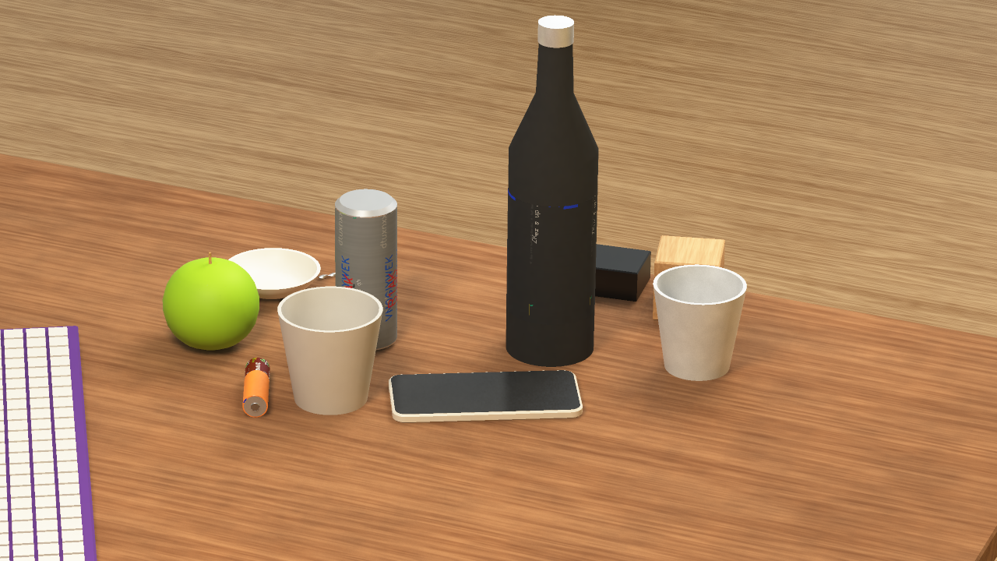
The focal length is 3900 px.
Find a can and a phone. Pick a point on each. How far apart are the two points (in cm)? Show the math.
Can: pixel (369, 252), depth: about 331.0 cm
Phone: pixel (484, 396), depth: about 326.4 cm
Offset across the image: about 15.5 cm
Depth offset = 331.0 - 326.4 = 4.6 cm
Straight-line distance = sqrt(offset across the image^2 + depth offset^2) = sqrt(15.5^2 + 4.6^2) = 16.2 cm
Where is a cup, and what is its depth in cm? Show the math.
Pixel: (330, 347)
Opposite edges: (329, 287), (329, 414)
Size in pixels = 414 - 287 = 127 px
True size: about 11.1 cm
Distance from the camera = focal length * true size / size in pixels = 3900 * 11.1 / 127 = 340.9 cm
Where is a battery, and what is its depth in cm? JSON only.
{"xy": [256, 387], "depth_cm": 324.7}
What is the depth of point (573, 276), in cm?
330.3
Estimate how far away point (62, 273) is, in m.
3.49
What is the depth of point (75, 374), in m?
3.28
